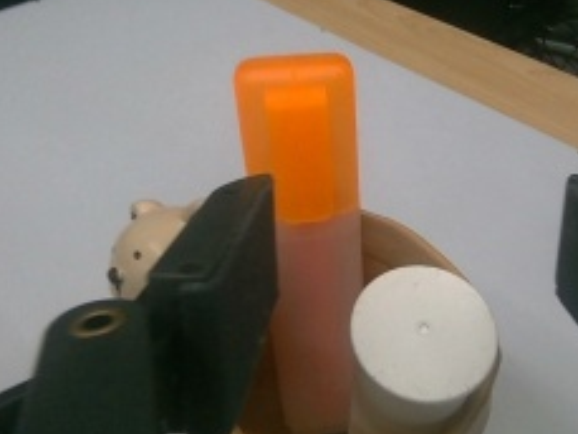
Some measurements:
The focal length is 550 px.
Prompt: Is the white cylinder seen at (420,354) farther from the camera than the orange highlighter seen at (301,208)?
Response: no

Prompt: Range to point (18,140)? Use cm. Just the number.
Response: 31.9

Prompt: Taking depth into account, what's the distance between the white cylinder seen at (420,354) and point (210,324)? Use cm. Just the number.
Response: 4.3

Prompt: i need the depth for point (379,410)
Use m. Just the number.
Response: 0.100

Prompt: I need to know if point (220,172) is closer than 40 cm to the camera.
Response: yes

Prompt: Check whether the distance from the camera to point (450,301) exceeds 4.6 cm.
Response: yes

